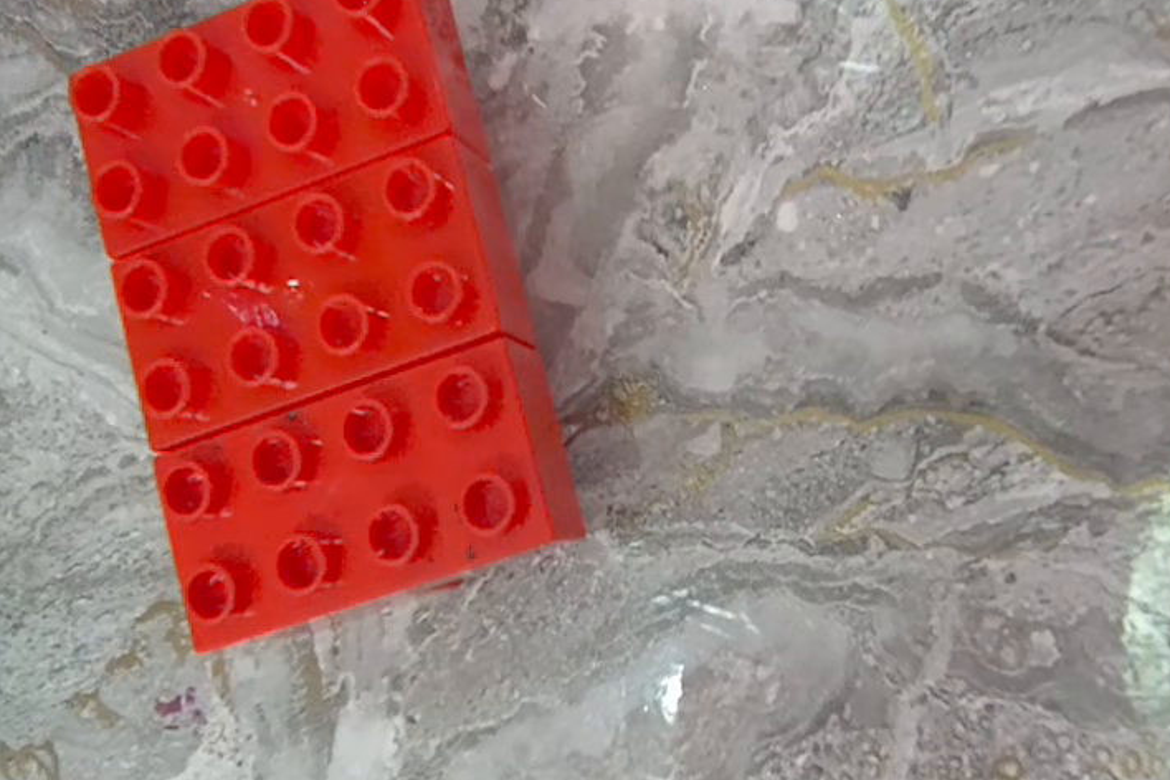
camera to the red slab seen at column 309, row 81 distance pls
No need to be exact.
About 18 cm

